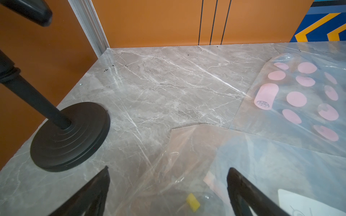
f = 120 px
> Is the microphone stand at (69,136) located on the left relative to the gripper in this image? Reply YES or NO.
YES.
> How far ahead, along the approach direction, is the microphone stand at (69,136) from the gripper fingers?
82 millimetres in the pointing direction.
